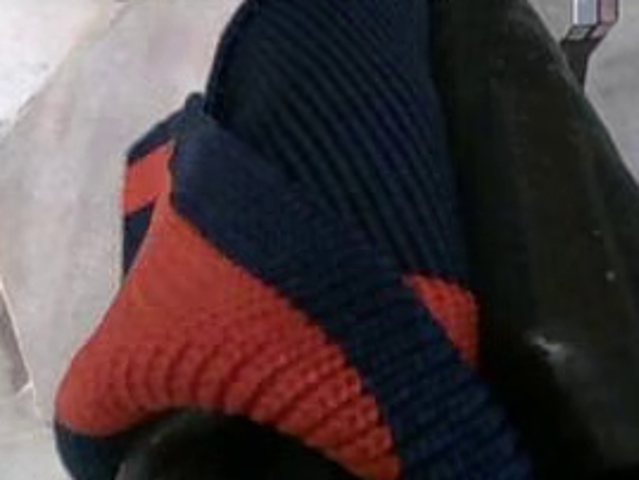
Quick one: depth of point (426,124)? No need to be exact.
0.07 meters
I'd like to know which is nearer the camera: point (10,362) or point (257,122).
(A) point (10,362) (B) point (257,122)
(B) point (257,122)
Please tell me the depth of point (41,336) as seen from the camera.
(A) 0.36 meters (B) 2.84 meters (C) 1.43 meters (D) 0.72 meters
(D) 0.72 meters
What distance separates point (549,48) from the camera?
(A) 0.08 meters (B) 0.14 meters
(A) 0.08 meters
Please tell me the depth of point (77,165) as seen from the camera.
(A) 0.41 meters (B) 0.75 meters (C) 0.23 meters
(B) 0.75 meters
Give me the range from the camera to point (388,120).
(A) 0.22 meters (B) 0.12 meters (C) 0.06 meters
(C) 0.06 meters
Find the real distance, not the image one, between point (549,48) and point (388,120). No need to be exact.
0.02 meters
